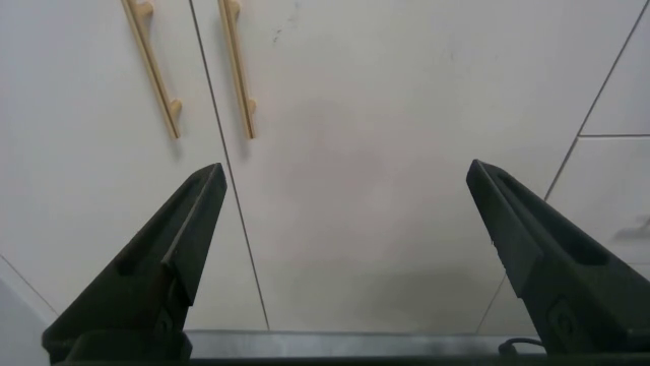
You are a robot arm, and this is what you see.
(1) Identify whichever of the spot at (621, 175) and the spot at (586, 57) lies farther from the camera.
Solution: the spot at (621, 175)
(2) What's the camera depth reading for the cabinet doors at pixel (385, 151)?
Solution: roughly 370mm
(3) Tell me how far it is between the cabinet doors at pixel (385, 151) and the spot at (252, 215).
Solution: roughly 194mm
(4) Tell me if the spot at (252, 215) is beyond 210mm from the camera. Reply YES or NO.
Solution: YES
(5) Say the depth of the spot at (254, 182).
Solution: roughly 406mm
